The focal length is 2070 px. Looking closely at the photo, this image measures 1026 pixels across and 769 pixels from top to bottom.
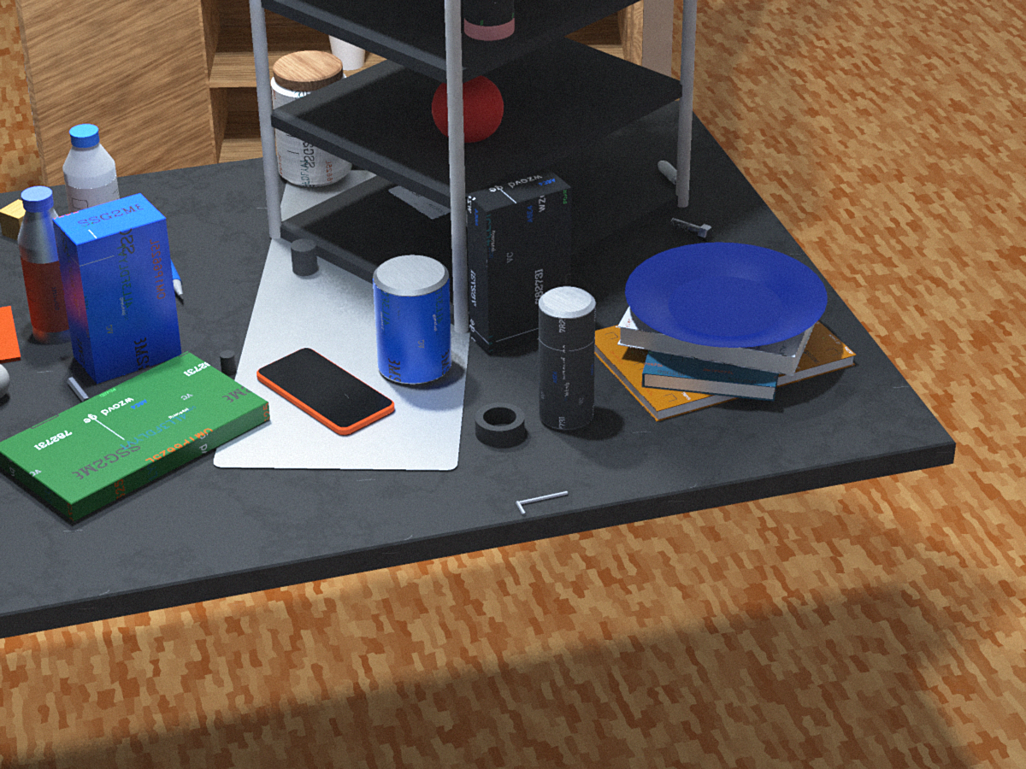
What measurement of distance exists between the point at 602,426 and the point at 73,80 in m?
1.767

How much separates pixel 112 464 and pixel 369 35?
0.496 metres

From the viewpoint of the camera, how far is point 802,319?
79.57 inches

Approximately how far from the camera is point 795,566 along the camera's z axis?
312.4 cm

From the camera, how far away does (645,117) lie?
2529 mm

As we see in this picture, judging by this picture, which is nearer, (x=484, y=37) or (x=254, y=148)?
(x=484, y=37)

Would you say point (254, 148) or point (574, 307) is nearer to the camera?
point (574, 307)

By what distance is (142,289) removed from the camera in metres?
2.031

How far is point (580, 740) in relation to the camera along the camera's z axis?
2.818 metres

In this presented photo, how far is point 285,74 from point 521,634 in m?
1.020

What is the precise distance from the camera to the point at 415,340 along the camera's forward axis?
79.18 inches

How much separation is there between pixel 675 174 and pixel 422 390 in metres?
0.503

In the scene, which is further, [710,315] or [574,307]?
[710,315]

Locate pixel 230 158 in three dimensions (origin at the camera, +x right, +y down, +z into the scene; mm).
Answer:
(-525, -420, 3842)

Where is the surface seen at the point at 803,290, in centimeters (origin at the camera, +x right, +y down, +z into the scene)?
(29.0, -9.4, 206.8)

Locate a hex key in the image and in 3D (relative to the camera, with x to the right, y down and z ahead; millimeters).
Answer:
(538, 499), at (23, 105, 1888)

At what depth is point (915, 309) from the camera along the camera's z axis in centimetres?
372.5

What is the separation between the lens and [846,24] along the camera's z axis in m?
4.750

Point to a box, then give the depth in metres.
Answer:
(515, 257), 2.044 metres
